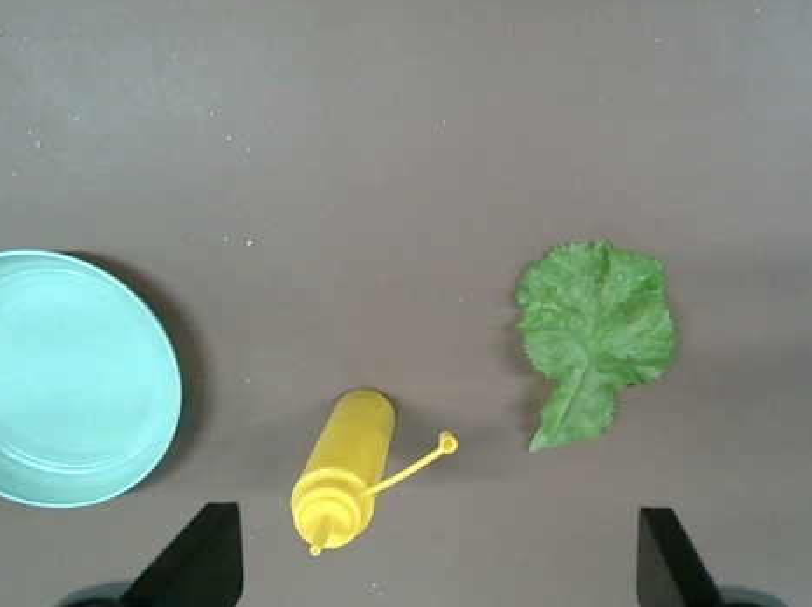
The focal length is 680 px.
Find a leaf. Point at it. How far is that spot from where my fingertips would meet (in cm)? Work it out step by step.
Where the fingertips would meet: at (447, 522), depth ≈ 16.4 cm
Leaf: at (598, 327), depth ≈ 49.9 cm
Forward = object depth − fingertip depth = 49.9 − 16.4 = 33.5 cm
Right of the fingertips ≈ 8.9 cm
Down from the fingertips ≈ -2.2 cm
Total distance = √(forward² + right² + down²) = √(33.5² + 8.9² + (-2.2)²) = 34.7 cm
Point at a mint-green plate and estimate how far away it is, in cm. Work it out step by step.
Pixel: (55, 377)
Edge pixels: (55, 253), (55, 506)
Apparent size = 506 − 253 = 253 px
True size ≈ 19.5 cm
Distance from the camera = focal length × true size / apparent size = 680 × 19.5 / 253 = 52.4 cm
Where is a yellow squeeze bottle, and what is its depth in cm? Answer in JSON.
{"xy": [337, 487], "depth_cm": 38.0}
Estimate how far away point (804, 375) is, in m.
0.52
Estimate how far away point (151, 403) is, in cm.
51.2
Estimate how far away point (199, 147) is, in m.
0.48
